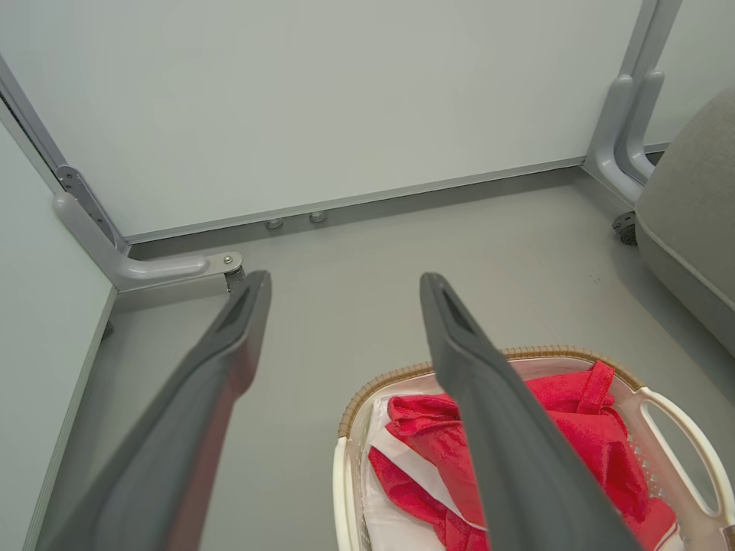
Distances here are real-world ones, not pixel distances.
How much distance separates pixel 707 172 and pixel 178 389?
0.620 metres

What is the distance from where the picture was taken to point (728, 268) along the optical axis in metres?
0.466

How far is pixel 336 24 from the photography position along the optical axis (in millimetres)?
512

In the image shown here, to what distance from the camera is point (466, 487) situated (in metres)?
0.293

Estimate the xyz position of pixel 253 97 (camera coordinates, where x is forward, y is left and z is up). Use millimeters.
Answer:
(553, 173, 275)

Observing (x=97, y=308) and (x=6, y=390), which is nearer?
(x=6, y=390)

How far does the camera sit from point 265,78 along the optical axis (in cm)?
53.8

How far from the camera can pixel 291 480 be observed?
46.4cm

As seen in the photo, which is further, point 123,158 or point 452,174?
point 452,174

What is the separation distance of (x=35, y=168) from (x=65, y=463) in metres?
0.405

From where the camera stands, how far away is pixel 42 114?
494mm

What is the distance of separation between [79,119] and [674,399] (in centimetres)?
92.3

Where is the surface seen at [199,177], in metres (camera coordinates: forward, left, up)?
(0.625, 0.291, 0.172)

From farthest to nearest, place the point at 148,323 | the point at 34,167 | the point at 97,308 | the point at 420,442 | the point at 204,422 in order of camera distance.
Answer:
the point at 148,323 → the point at 97,308 → the point at 34,167 → the point at 420,442 → the point at 204,422

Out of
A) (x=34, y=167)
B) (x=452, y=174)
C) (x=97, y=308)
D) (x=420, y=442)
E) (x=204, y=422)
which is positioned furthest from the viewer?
(x=452, y=174)

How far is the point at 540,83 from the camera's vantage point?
649mm

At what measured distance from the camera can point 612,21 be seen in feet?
1.964

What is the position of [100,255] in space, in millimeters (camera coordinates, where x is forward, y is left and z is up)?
(538, 409, 31)

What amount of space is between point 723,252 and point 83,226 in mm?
837

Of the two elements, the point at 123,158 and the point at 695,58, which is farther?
the point at 695,58

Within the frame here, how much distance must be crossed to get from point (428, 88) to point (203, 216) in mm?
458

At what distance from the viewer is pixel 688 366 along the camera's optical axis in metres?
0.545

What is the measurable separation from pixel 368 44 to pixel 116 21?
34.4 centimetres
